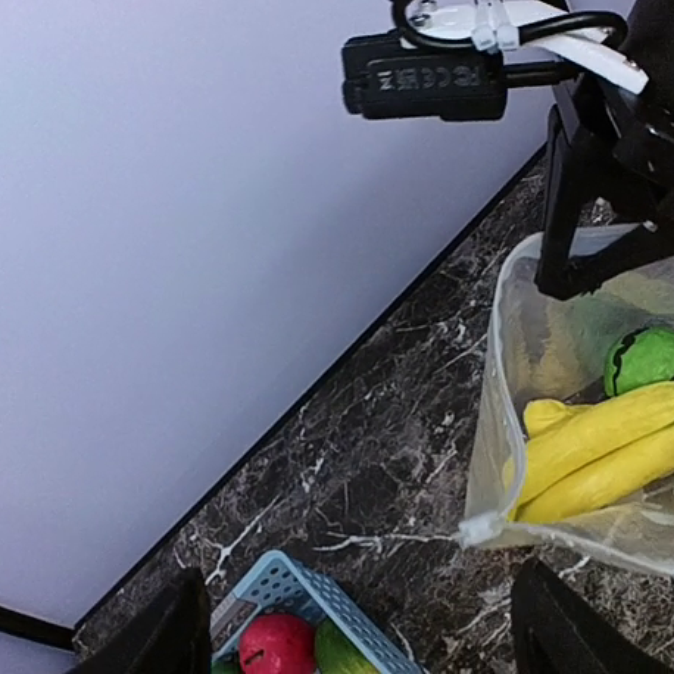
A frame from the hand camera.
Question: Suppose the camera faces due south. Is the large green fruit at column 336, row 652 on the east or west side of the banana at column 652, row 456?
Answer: east

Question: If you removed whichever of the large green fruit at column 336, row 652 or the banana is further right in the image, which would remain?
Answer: the large green fruit

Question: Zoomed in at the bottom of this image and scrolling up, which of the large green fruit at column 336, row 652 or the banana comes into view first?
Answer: the large green fruit

